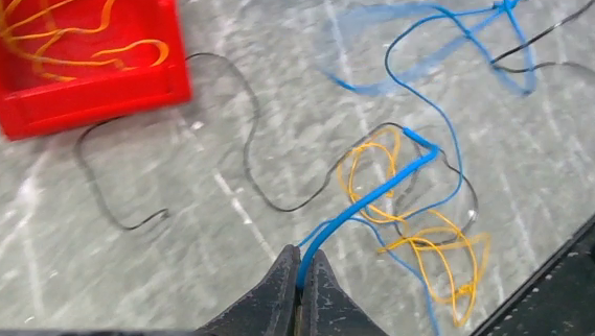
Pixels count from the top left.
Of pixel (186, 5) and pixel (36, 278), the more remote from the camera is pixel (186, 5).
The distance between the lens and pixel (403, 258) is 35.2 cm.
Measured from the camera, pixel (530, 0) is 53.1 cm away.
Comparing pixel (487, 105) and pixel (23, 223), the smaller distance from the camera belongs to pixel (23, 223).
